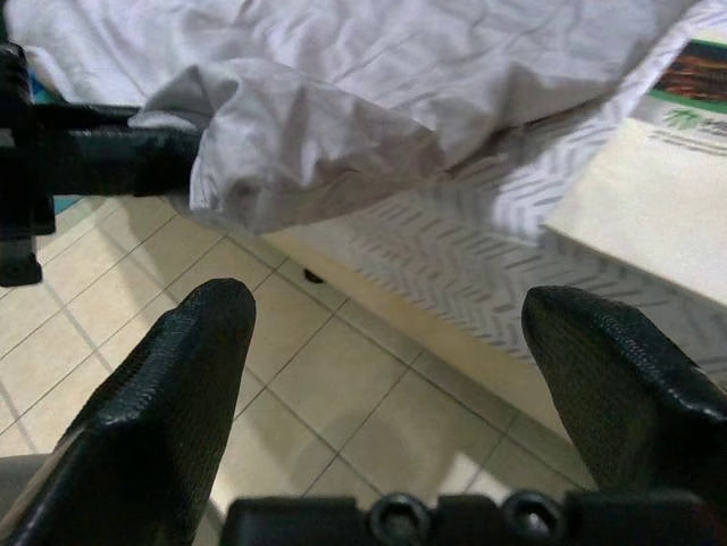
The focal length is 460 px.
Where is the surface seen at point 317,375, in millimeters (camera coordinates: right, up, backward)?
(-85, -192, -838)

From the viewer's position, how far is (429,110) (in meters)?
0.421

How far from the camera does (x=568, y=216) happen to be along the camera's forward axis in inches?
13.92

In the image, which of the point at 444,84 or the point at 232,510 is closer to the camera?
the point at 232,510

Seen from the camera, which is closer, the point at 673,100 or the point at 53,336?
the point at 673,100

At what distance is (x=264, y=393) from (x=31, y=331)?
0.637 metres

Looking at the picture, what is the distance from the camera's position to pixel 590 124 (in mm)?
406

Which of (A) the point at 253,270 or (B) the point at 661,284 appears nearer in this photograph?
(B) the point at 661,284

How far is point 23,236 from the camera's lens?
0.576ft

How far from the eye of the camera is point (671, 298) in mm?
315

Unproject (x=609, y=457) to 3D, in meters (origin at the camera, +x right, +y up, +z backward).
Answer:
(0.038, -0.029, -0.072)

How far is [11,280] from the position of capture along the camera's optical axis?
18.5 centimetres

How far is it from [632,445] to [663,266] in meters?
0.298

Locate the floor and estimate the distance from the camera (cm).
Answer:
[342, 388], 81.6 cm

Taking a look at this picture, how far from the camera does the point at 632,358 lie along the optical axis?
67 millimetres

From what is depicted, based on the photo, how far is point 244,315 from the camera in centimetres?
9.5

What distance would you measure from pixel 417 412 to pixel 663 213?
52.8cm
